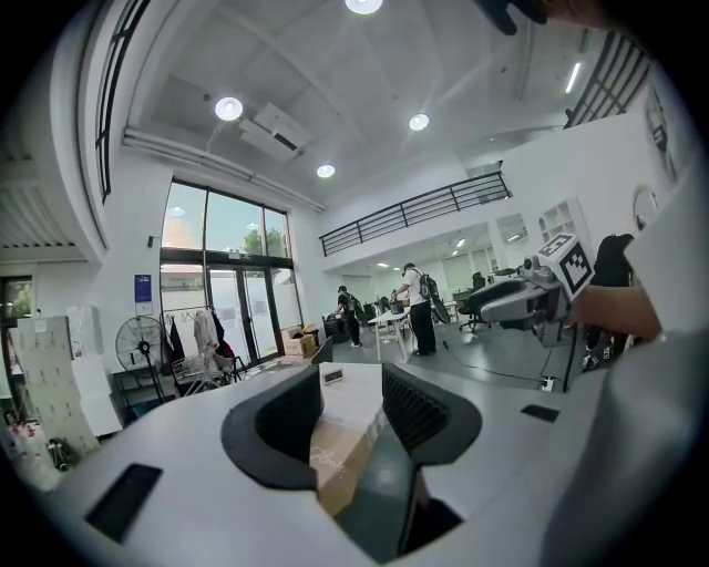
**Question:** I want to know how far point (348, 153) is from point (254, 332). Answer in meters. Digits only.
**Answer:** 5.54

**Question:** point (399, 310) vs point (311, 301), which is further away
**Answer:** point (311, 301)

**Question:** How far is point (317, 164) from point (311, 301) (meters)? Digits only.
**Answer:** 4.31

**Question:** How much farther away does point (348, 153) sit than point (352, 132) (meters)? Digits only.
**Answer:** 0.69

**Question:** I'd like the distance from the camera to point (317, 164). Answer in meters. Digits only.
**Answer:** 4.46

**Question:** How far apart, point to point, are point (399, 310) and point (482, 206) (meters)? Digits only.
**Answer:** 3.70

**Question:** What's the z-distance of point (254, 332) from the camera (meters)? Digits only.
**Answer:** 3.65

